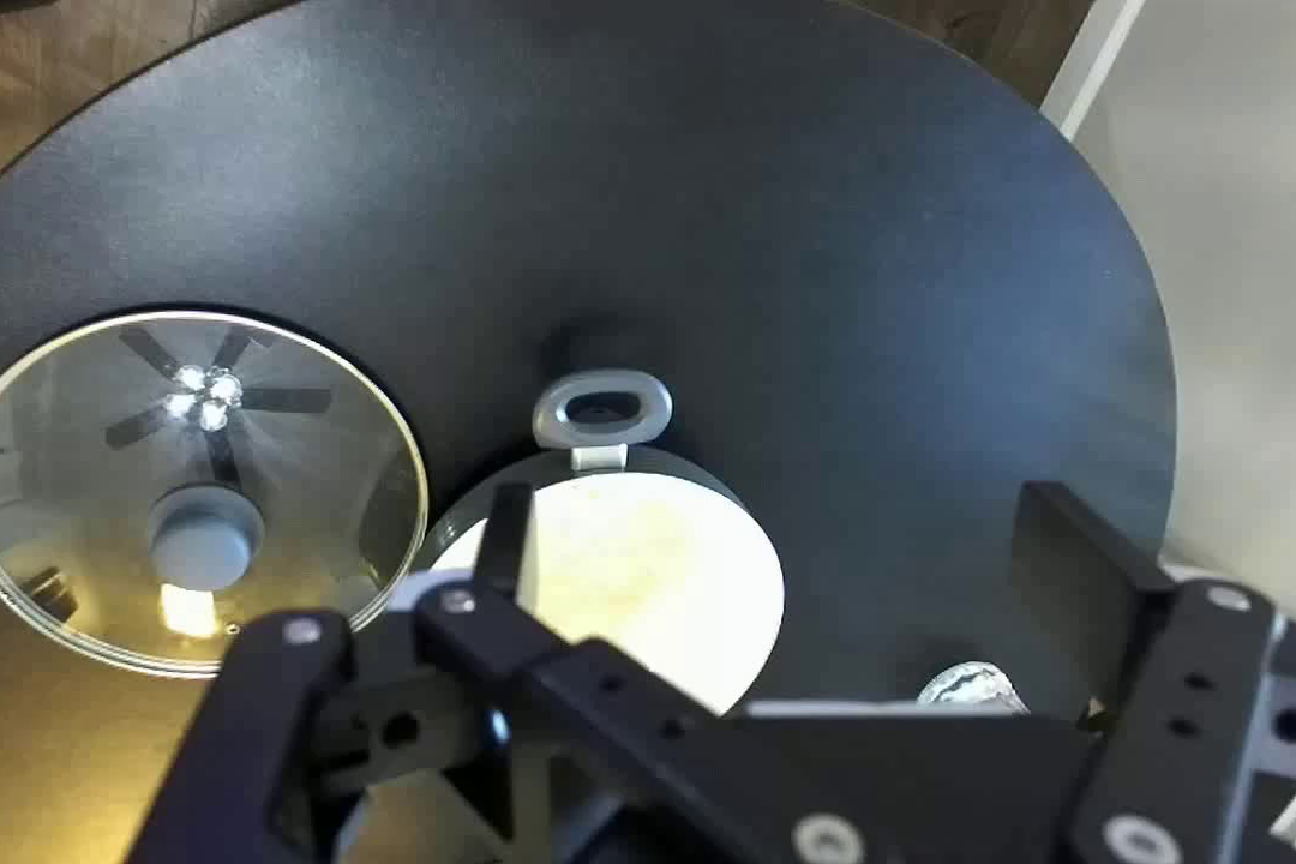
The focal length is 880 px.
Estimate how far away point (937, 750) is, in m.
0.09
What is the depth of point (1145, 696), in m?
0.09
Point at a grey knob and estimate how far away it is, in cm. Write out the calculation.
Position in the image: (205, 517)
Opposite edges: (206, 485), (206, 591)
Apparent size = 591 - 485 = 106 px
True size ≈ 6.2 cm
Depth = focal length * true size / apparent size = 880 * 6.2 / 106 = 51.5 cm
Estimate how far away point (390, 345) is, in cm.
53.0
